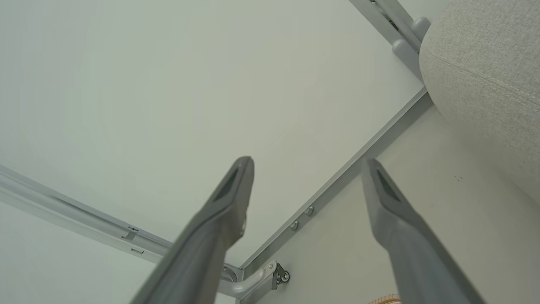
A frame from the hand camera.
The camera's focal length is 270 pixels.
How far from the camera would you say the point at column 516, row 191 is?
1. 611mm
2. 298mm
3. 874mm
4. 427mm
4
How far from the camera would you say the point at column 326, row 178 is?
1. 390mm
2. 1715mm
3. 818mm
3
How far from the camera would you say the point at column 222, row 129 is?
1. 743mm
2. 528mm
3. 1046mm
1
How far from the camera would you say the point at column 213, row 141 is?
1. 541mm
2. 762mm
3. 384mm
2
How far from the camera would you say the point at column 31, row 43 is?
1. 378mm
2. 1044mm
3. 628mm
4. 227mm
3
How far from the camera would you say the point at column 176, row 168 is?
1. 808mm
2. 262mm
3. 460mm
1
